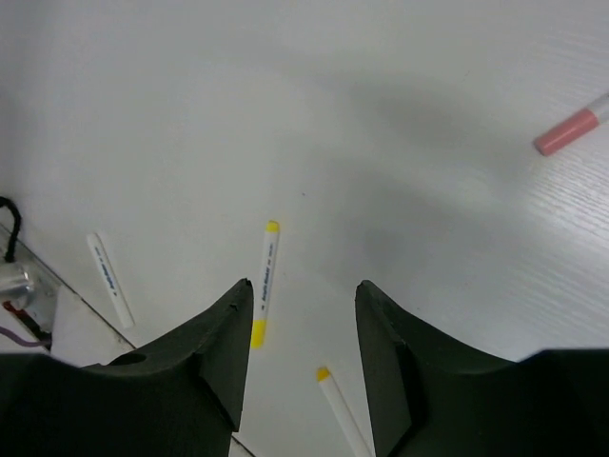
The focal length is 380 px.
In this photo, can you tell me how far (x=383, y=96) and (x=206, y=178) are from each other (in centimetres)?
18.4

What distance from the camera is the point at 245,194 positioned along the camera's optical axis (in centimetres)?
34.0

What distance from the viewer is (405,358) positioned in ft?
0.252

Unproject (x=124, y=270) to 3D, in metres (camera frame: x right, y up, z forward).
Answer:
(-0.221, -0.045, 0.440)

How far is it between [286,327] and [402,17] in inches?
10.35

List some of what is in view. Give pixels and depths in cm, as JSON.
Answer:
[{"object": "pink-ended pen", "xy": [571, 131], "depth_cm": 21.8}, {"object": "yellow-capped pen", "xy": [264, 281], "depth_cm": 34.2}, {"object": "white pen", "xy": [111, 278], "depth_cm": 44.8}]

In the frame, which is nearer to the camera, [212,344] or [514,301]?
[212,344]

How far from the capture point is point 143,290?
42.9 centimetres

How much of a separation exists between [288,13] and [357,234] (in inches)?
7.23

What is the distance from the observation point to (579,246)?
0.228 m

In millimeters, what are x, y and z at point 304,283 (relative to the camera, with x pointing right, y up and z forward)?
(-6, -43, 325)

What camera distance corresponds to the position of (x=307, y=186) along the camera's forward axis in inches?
12.20

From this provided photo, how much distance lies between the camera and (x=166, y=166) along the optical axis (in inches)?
15.02

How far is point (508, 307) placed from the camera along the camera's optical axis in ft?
0.827

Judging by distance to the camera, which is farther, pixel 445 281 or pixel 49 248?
pixel 49 248

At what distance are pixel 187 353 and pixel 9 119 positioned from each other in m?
0.609

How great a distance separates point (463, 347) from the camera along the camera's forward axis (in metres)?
0.083

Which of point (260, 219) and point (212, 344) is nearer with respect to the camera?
point (212, 344)
